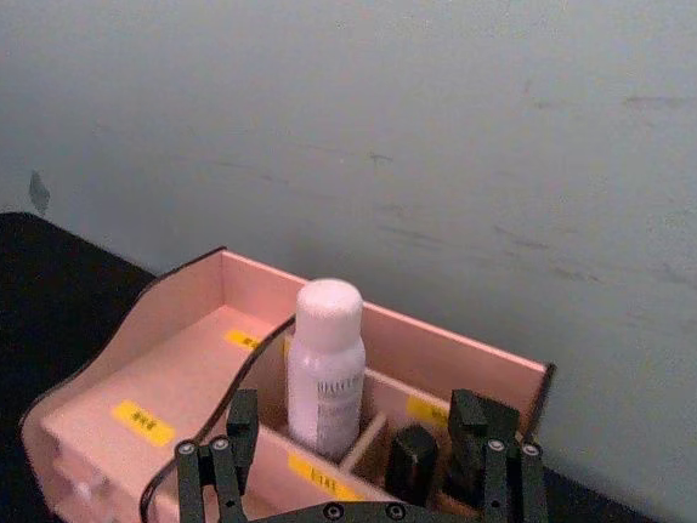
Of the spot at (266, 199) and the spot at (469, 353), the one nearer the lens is the spot at (469, 353).
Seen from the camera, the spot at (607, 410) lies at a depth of 36.8cm.
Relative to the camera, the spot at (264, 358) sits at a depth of 31.1cm.
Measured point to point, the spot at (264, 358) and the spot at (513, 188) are 20.9cm apart.
